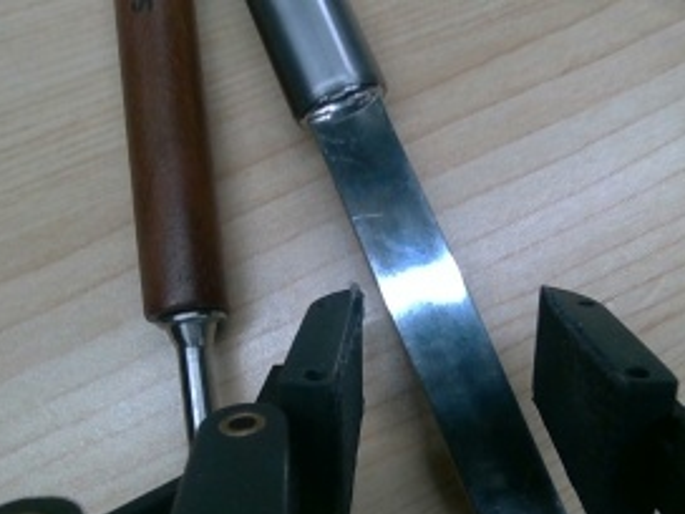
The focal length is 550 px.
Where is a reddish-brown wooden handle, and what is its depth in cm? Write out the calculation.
Position in the image: (167, 162)
Opposite edges: (131, 161), (209, 154)
Span in pixels = √((209 - 131)² + (161 - 154)²) = 78 px
Physical span ≈ 1.6 cm
Depth = focal length × physical span / span in pixels = 550 × 1.6 / 78 = 11.3 cm
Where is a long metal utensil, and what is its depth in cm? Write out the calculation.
Position in the image: (431, 341)
Opposite edges: (392, 317), (465, 284)
Span in pixels = √((465 - 392)² + (317 - 284)²) = 80 px
Physical span ≈ 1.4 cm
Depth = focal length × physical span / span in pixels = 550 × 1.4 / 80 = 9.6 cm
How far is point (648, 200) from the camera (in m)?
0.131
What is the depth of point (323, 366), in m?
0.074
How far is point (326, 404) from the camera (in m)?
0.070
